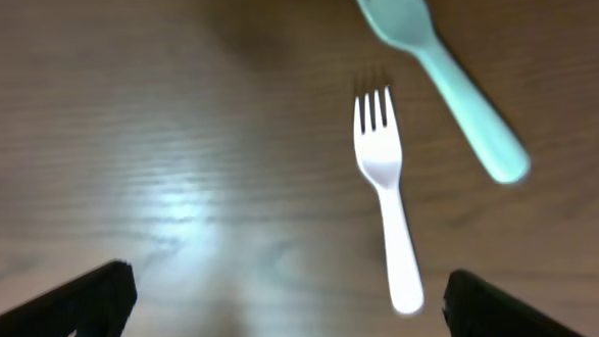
farther from camera (the teal fork located at column 453, row 81 vs the white fork located at column 392, row 212) ... the white fork
pixel column 399, row 157 range from camera ... 190 millimetres
shallower of pixel column 476, row 287 and pixel column 318, row 139 ... pixel column 476, row 287
camera range to pixel column 578, row 26 ... 171 millimetres
